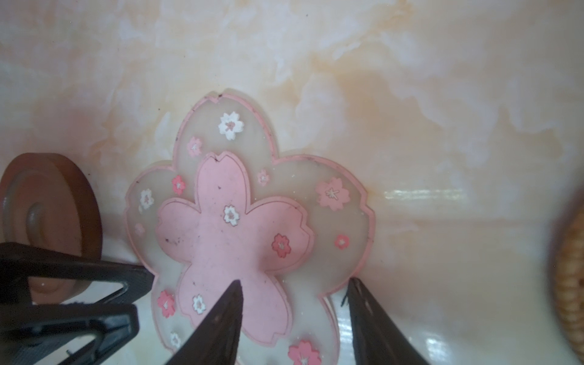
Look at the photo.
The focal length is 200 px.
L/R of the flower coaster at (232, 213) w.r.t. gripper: Left
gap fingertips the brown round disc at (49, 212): 178 mm
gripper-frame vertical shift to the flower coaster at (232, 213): 20 mm up
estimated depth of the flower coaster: 113 mm
